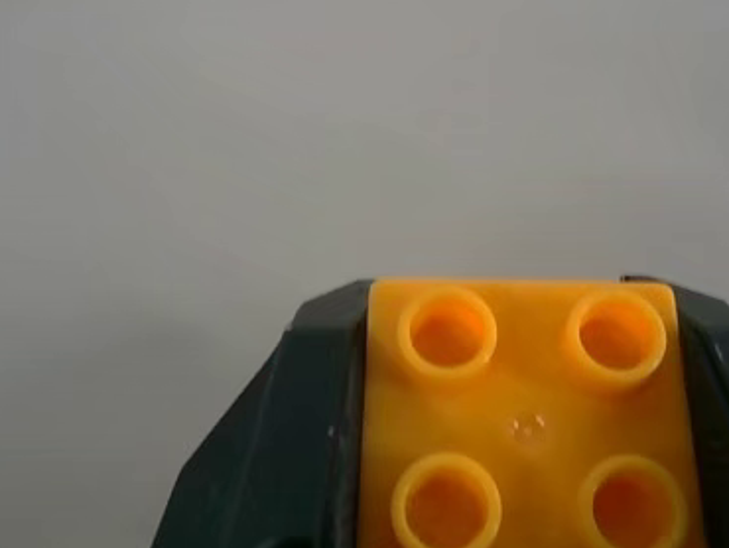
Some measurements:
The point at (720, 409) is how far from the camera, in metres? Roughly is fine. Leave out the unit.
=> 0.07
How far away does the point at (495, 450) sit from the point where this was shot, in metres? Roughly is fine. Leave out the unit.
=> 0.07
the point at (434, 351) further than 0.04 meters from cam
Reply YES or NO.
=> YES
How far apart are the point at (720, 409) and the point at (221, 444) in real space, point to point, in metres? Roughly is fine. Leave out the unit.
=> 0.04
What's the distance from my viewpoint to the point at (462, 308), in metres? Roughly is fine. Leave out the unit.
=> 0.08
Camera-to-point at (588, 347) range, in metres? Roughly is fine. Leave out the unit.
=> 0.08
what depth is the point at (221, 444) at
In metres, please. Roughly is fine. Leave out the unit.
=> 0.07
From the camera, how far is the point at (566, 503), in metres? Roughly is fine. Leave out the unit.
=> 0.07
